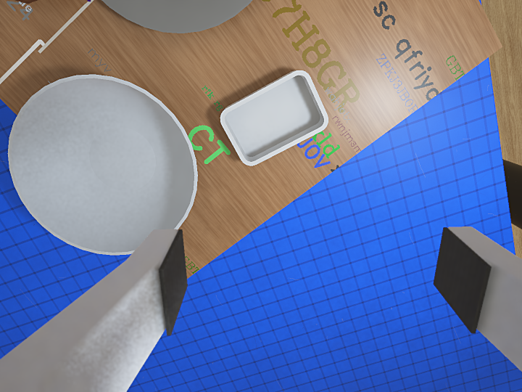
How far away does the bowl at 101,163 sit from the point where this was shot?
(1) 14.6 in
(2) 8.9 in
(1)
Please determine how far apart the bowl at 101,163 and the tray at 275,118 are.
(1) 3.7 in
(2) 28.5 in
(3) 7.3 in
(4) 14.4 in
(3)
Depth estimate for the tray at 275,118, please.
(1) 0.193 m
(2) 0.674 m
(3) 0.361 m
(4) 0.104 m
(3)
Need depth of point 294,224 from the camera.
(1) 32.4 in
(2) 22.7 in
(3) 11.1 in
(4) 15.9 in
(4)
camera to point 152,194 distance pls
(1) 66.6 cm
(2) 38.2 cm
(2)
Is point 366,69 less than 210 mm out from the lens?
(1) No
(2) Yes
(1)
